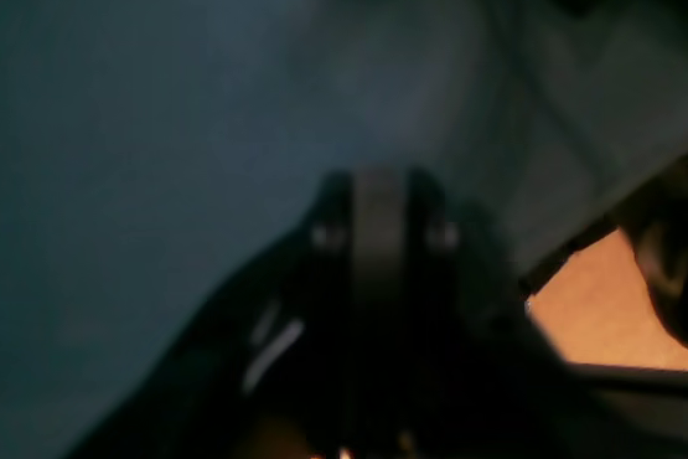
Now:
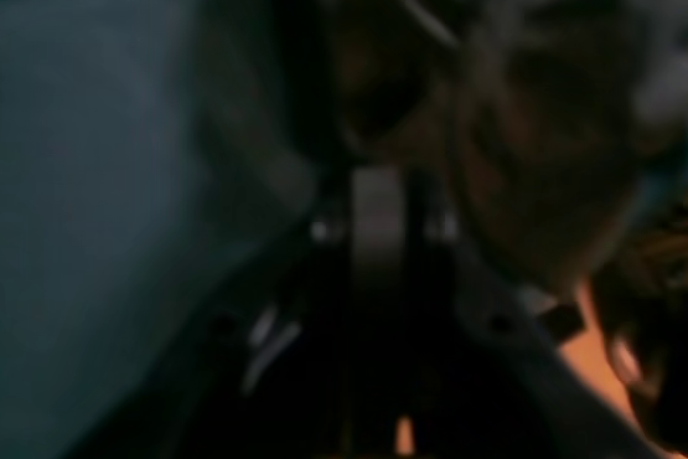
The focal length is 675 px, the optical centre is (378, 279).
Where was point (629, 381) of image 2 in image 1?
[653, 281]
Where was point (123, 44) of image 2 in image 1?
out of view
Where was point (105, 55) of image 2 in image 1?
out of view
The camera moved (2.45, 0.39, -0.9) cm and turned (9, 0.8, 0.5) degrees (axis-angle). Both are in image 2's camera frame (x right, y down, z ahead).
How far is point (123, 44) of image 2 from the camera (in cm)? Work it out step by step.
Same point in image 1: out of view, so can't triangulate
Depth: about 23.1 cm
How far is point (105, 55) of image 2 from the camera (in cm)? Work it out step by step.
Same point in image 1: out of view, so can't triangulate
Depth: about 22.8 cm
